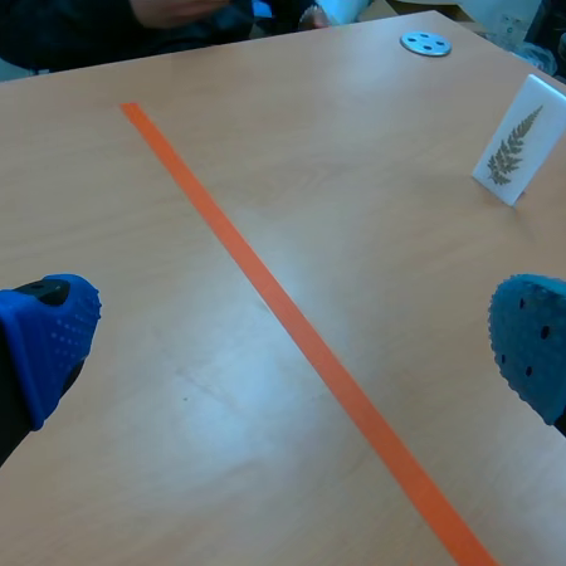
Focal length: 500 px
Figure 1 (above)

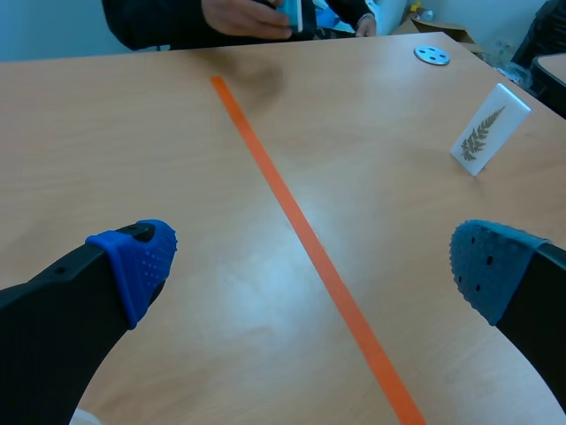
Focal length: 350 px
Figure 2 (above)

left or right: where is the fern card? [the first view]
Right.
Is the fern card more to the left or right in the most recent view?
Right.
